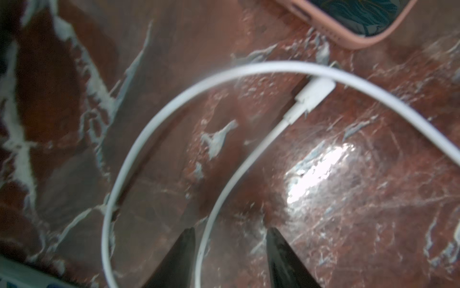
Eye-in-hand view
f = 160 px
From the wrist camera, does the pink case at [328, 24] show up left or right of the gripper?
right
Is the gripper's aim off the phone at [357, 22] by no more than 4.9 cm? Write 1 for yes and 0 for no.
0
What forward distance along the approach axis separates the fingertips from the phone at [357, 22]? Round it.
around 2 cm
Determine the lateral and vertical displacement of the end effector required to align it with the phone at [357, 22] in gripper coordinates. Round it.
5 cm right / 10 cm up
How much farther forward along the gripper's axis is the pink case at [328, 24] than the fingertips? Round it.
around 2 cm
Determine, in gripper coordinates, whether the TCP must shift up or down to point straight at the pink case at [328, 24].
up
